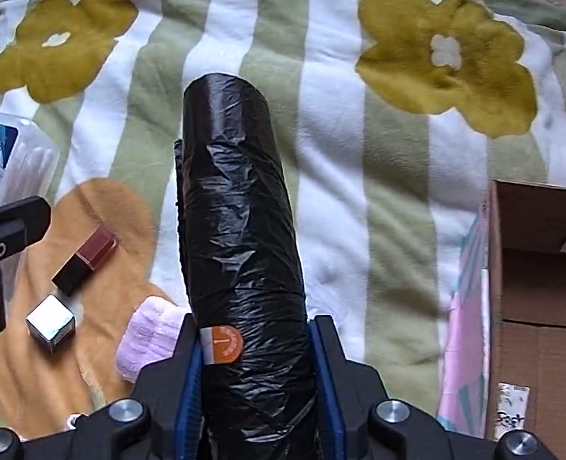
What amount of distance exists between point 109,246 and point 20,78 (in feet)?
1.046

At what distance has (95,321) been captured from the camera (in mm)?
397

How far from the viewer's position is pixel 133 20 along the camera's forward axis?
0.571 meters

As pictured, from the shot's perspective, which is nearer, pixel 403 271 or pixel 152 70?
pixel 403 271

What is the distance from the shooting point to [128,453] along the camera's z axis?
68 millimetres

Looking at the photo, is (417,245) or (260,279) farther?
(417,245)

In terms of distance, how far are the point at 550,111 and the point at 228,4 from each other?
0.463m

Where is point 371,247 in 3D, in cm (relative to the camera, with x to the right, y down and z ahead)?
(8.5, 1.7, 41.3)

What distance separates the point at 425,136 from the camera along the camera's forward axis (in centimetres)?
43.3

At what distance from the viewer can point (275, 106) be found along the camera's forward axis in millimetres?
462

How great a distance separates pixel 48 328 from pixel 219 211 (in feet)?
1.102

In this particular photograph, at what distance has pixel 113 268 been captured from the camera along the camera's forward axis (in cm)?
42.4

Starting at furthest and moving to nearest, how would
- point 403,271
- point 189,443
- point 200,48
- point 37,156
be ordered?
point 200,48, point 403,271, point 37,156, point 189,443

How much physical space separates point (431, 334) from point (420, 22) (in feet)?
1.284

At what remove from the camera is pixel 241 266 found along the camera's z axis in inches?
4.30

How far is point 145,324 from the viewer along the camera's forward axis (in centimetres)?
35.2

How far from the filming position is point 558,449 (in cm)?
30.1

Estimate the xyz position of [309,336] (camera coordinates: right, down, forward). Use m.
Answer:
(0.007, 0.028, 0.112)

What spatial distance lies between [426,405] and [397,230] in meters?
0.170

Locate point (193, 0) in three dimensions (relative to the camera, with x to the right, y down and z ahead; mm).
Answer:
(-129, -341, 571)

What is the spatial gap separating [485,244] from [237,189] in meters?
0.273

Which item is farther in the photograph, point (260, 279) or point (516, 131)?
point (516, 131)

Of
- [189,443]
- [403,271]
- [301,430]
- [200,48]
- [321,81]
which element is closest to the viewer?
[189,443]
